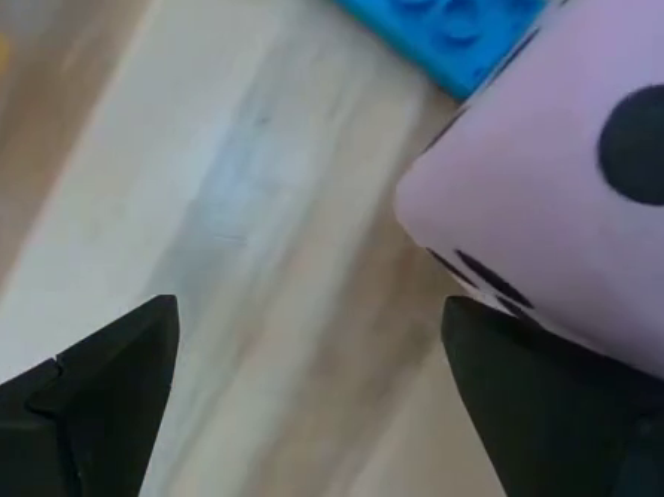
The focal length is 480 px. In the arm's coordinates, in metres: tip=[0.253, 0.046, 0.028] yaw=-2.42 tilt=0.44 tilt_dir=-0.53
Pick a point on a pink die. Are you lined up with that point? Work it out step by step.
Pink die: pixel (573, 194)
Spot straight below the gripper: (326, 304)
Gap right in the picture ≈ 0.036 m
Gap up in the picture ≈ 0.021 m
Picture right, in the arm's axes = (cos(yaw), sin(yaw)) = (cos(-2.42), sin(-2.42)) = (-0.751, -0.661)
Picture up, in the arm's axes = (-sin(yaw), cos(yaw)) = (0.661, -0.751)
Move = gap right × picture right + gap up × picture up = 0.036 × (-0.751, -0.661) + 0.021 × (0.661, -0.751) = (-0.013, -0.040) m
Target = tip + move = (0.253, 0.046) + (-0.013, -0.040) = (0.240, 0.006) m
Distance to move = √((-0.013)² + (-0.040)²) = 0.042 m
Lined up (within 0.02 m)? 0.042 ≥ 0.02, so no
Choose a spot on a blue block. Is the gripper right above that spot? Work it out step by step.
Blue block: pixel (451, 11)
Spot straight below the gripper: (326, 304)
Gap right in the picture ≈ 0.037 m
Gap up in the picture ≈ 0.085 m
Picture right, in the arm's axes = (cos(yaw), sin(yaw)) = (cos(-2.42), sin(-2.42)) = (-0.751, -0.661)
Picture up, in the arm's axes = (-sin(yaw), cos(yaw)) = (0.661, -0.751)
Move = gap right × picture right + gap up × picture up = 0.037 × (-0.751, -0.661) + 0.085 × (0.661, -0.751) = (0.028, -0.088) m
Target = tip + move = (0.253, 0.046) + (0.028, -0.088) = (0.281, -0.042) m
Distance to move = √(0.028² + (-0.088)²) = 0.092 m
Lined up (within 0.02 m)? 0.092 ≥ 0.02, so no
